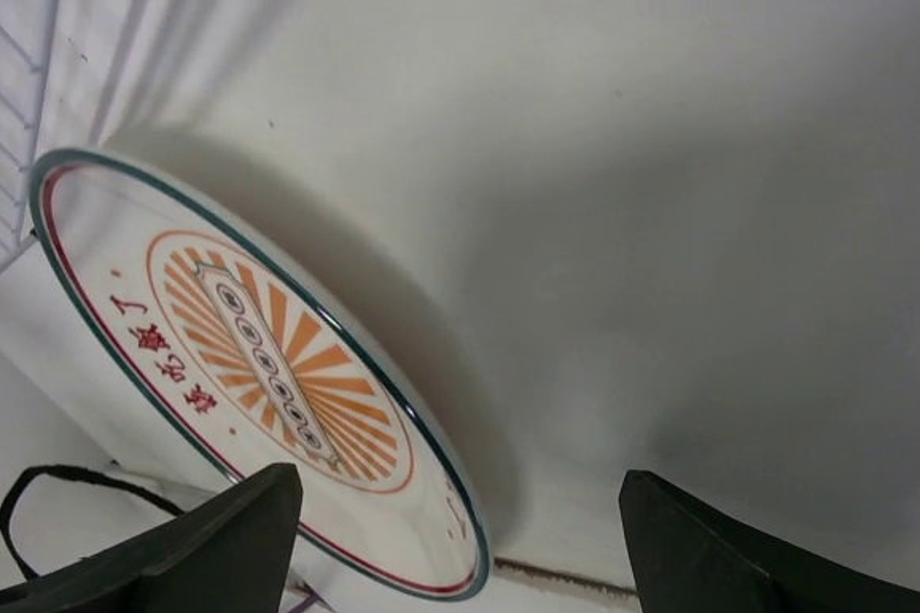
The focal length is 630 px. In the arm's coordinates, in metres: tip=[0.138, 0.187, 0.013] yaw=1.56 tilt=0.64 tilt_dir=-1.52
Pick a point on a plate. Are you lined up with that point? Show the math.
Plate: at (250, 367)
Spot straight below the gripper: (516, 410)
Offset right in the picture ≈ -0.113 m
Offset up in the picture ≈ -0.053 m, ignoring height (the point only appears above the landing spot because of the viewpoint)
Picture right, in the arm's axes = (cos(yaw), sin(yaw)) = (cos(1.56), sin(1.56)) = (0.011, 1.000)
Picture up, in the arm's axes = (-sin(yaw), cos(yaw)) = (-1.000, 0.011)
Move = offset right × picture right + offset up × picture up = -0.113 × (0.011, 1.000) + (-0.053) × (-1.000, 0.011) = (0.052, -0.114) m
New position = tip + move = (0.138, 0.187) + (0.052, -0.114) = (0.190, 0.073) m
Length of the move = √(0.052² + (-0.114)²) = 0.125 m
Lined up (within 0.02 m)? 0.125 ≥ 0.02, so no
